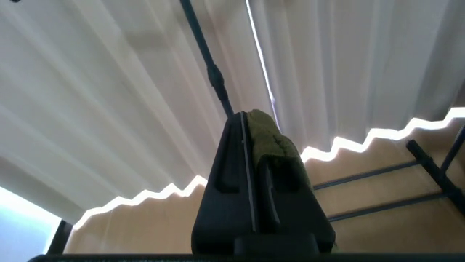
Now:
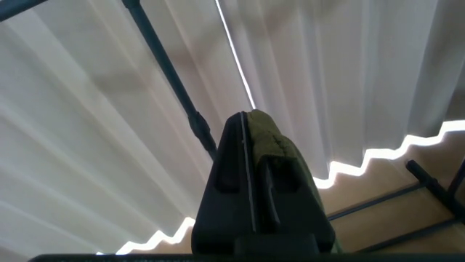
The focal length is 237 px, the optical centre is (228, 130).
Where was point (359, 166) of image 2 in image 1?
[361, 143]
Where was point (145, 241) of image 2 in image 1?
[159, 191]
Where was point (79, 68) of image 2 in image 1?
[115, 23]
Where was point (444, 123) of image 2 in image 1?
[451, 109]
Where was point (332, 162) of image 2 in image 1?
[336, 137]
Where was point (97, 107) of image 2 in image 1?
[127, 61]
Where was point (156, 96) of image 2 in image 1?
[178, 55]
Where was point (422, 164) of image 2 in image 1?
[422, 145]
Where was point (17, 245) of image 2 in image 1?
[54, 180]
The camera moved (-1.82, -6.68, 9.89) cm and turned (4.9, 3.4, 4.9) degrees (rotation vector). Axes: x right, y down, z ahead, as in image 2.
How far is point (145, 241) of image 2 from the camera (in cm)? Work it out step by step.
Same point in image 1: (159, 191)
Lens distortion: small
Without the rotation = (159, 191) rotated by (-4.9, -3.4, -4.9) degrees = (148, 221)
Shift in y = 221 - 241 = -20 px
Pixels from centre = 221 - 130 = 91 px
Depth = (focal length · move down - pixels from centre · move ahead) / shift = (237 · (-6.68) - 91 · 9.89) / (-20) = (-1583.16 - 899.99) / (-20) = -2483.15 / (-20) = 124.2 cm
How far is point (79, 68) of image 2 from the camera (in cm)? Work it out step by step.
Same point in image 1: (115, 23)
Lens distortion: small
Without the rotation = (115, 23) rotated by (-4.9, -3.4, -4.9) degrees = (93, 54)
Shift in x = 93 - 79 = 14 px
Pixels from centre = 93 - 228 = -135 px
Depth = (focal length · move right - pixels from centre · move ahead) / shift = (237 · (-1.82) - (-135) · 9.89) / 14 = (-431.34 - (-1335.15)) / 14 = 903.81 / 14 = 64.6 cm
